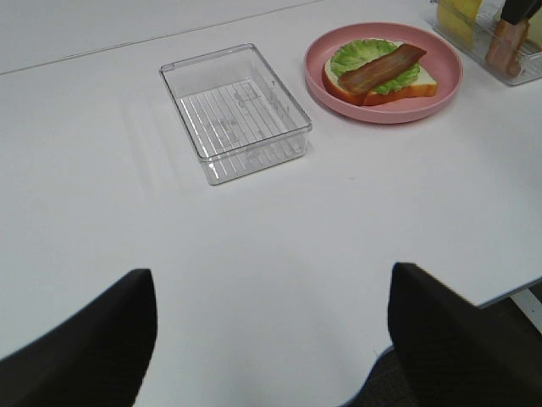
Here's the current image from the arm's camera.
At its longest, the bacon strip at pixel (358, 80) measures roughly 123 millimeters.
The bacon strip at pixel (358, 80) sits 542 millimeters from the camera.
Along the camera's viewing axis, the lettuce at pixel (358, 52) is 588 millimeters out.
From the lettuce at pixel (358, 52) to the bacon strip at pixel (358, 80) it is 69 millimeters.
